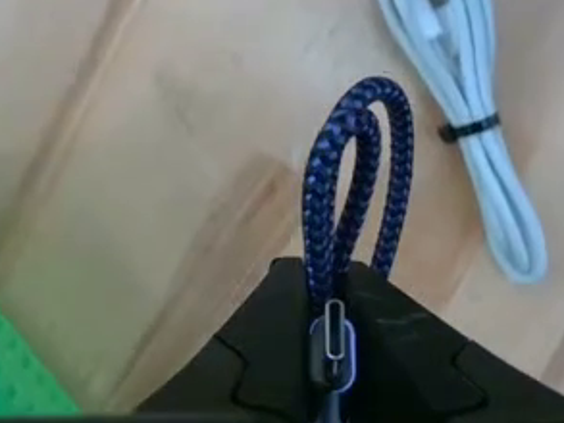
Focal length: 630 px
Input: What distance is the spot at pixel (409, 93) from the camera at? Answer in m.
Output: 0.206 m
Input: Of the two, the spot at pixel (249, 273) and the spot at pixel (230, 393), which one is farther back?
Output: the spot at pixel (249, 273)
Input: I'd like the distance from the camera to the spot at pixel (497, 45). Answer in m.
Output: 0.207 m
Input: How far off is the spot at pixel (70, 312) from whoever took this picture? Answer in m.
Output: 0.205 m
Input: How far does the spot at pixel (491, 193) lie from the point of view of this shot? Answer in m.
Output: 0.195 m
Input: What's the depth to the spot at pixel (58, 66)? Answer in m.
Output: 0.191 m
